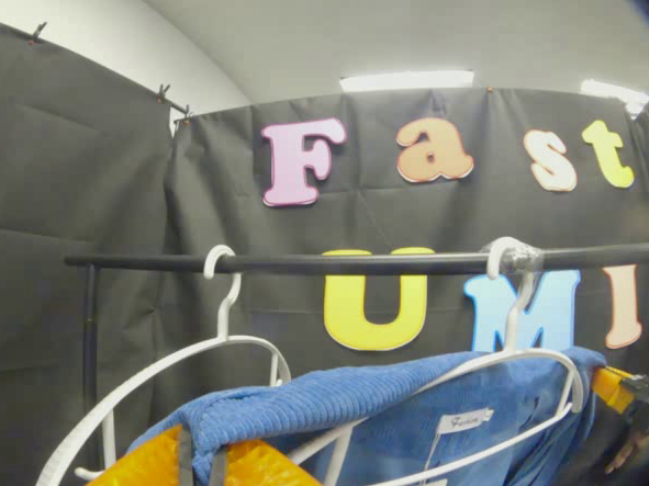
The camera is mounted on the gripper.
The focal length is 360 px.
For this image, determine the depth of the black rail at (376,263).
34.7 cm
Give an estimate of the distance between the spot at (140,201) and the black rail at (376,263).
110.4 cm
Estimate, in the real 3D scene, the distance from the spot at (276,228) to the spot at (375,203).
35.2 cm
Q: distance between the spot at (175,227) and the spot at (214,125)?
53.4 cm
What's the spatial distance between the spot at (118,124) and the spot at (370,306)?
118.9 cm
